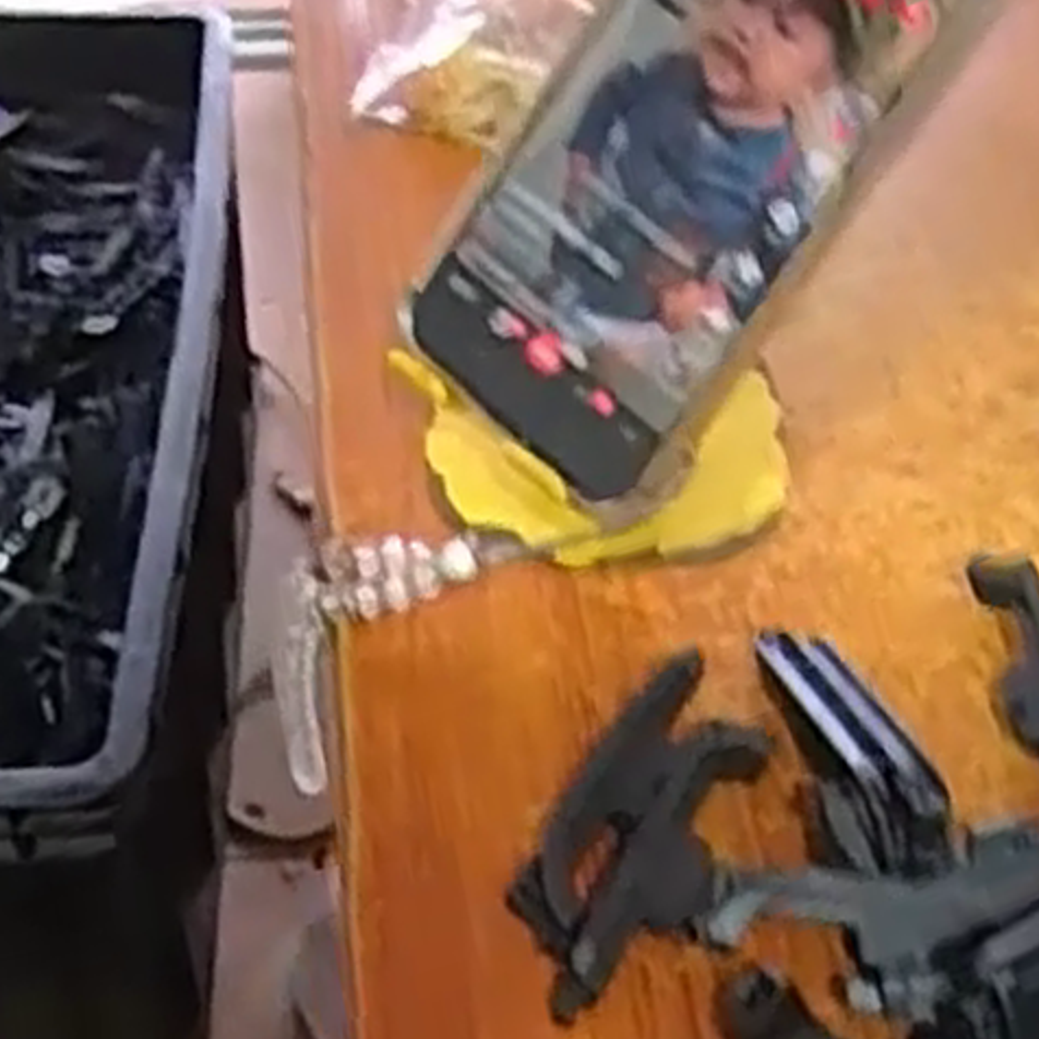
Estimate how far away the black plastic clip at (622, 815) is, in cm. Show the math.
Endpoints: (715, 719), (557, 1021)
Real size ≈ 7.0 cm
Apparent size = √((715 − 557)² + (1021 − 719)²) = 341 px
Focal length ≈ 1740 px
Distance from the camera = focal length × real size ÷ apparent size = 1740 × 7.0 ÷ 341 = 35.7 cm
